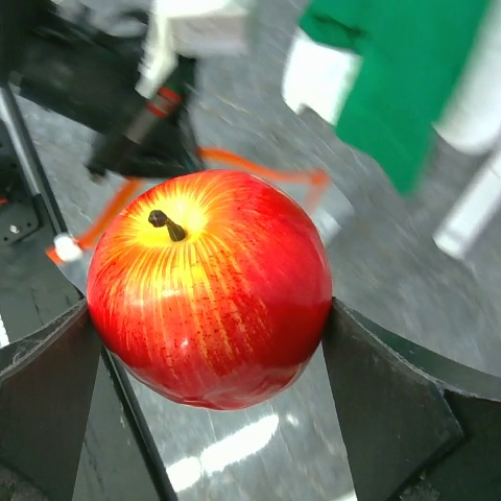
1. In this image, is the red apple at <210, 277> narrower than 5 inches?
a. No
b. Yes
b
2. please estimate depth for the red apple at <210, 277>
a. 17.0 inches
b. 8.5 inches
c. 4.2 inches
c
